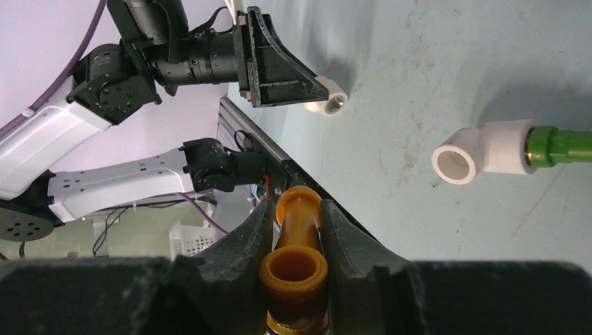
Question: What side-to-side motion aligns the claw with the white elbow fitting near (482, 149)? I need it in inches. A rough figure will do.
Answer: Roughly 5 inches to the right for the white elbow fitting near (482, 149).

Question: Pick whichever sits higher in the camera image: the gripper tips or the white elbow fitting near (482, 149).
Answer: The white elbow fitting near (482, 149) is higher in the camera image.

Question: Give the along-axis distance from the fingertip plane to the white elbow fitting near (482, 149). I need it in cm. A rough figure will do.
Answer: Something like 6 centimetres.

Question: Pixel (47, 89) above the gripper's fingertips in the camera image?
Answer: Yes.

